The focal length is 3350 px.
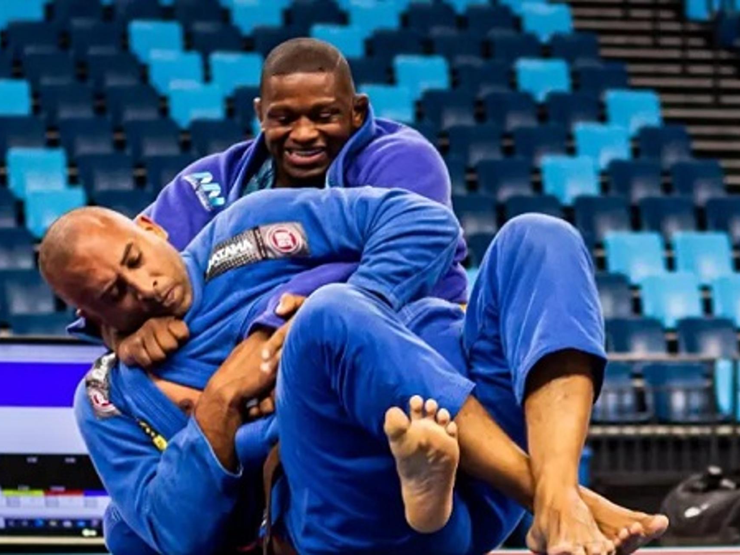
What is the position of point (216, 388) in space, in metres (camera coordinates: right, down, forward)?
(-0.24, 0.17, 5.21)

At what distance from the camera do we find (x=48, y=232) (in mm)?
5206

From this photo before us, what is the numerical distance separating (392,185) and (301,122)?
196 mm

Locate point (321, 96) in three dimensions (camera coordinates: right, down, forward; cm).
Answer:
(-8, -32, 584)

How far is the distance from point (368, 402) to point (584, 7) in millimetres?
17761

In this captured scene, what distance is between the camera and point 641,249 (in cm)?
1699

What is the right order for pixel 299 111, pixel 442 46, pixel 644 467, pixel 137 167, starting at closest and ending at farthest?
pixel 299 111, pixel 644 467, pixel 137 167, pixel 442 46

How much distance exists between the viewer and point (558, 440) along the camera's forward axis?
4629 mm

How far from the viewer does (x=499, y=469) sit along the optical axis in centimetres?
475

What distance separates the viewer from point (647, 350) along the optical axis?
50.2 ft

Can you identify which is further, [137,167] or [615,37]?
[615,37]

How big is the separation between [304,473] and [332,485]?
0.05 m

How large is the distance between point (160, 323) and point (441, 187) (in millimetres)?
839

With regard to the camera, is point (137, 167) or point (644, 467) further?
point (137, 167)

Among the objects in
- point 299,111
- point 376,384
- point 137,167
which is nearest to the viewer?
point 376,384

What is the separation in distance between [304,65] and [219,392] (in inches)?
32.3

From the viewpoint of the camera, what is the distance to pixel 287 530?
5.24 meters

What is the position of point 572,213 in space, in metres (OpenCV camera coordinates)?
(1.06, -0.33, 17.53)

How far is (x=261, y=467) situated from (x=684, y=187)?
1328 cm

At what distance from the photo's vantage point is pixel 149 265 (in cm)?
529

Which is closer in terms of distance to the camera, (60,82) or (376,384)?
(376,384)

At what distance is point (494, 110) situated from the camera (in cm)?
1882

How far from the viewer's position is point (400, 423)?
4.53m
